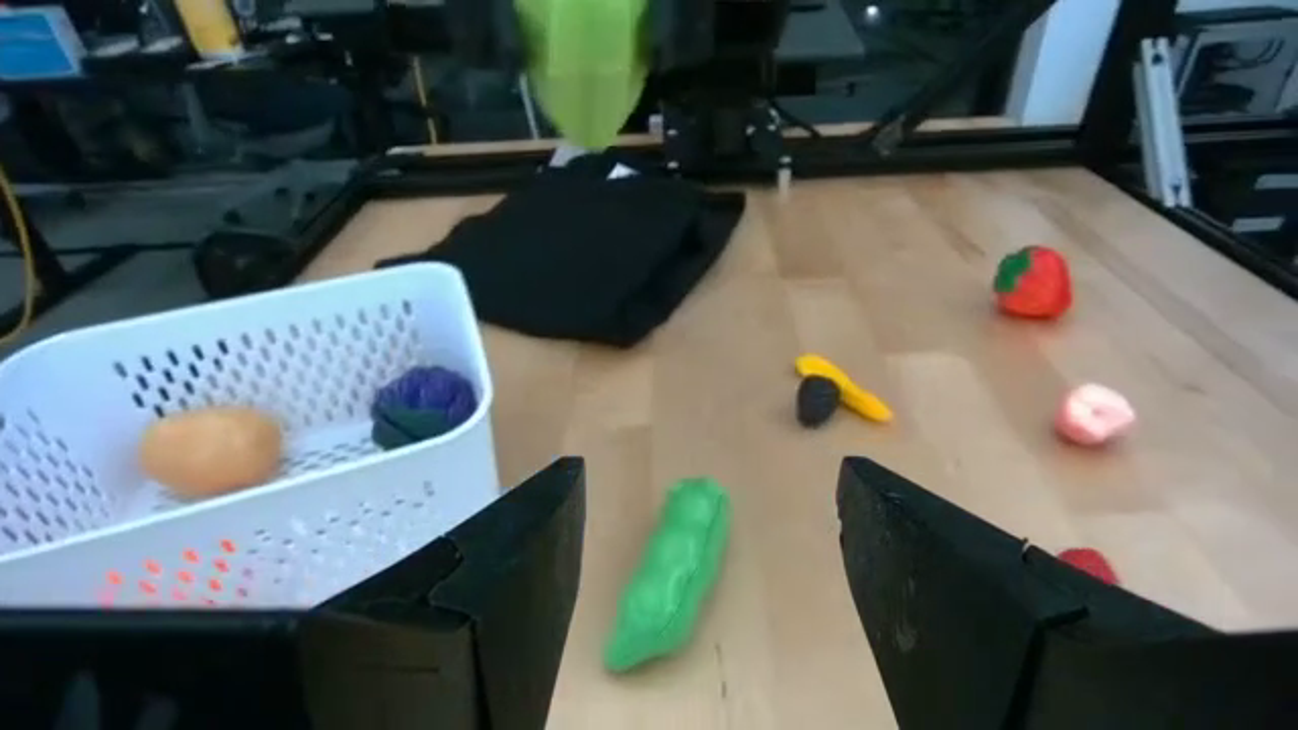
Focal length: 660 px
Length of the green pea pod at (678, 568) in inches? Roughly is fine. Answer in JSON.
Answer:
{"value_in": 3}
how far is it the green pea pod at (678, 568) to the black cloth at (583, 260)
Report lengths in inches. Roughly is fine. Answer in JSON.
Answer:
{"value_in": 11}
To pick up the green pea pod at (678, 568), how wide is it across in inches? Roughly is fine. Answer in JSON.
Answer:
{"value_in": 1}
Which is at less depth: the green pea pod at (678, 568) or the black cloth? Answer in JSON.
Answer:
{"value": "green pea pod"}
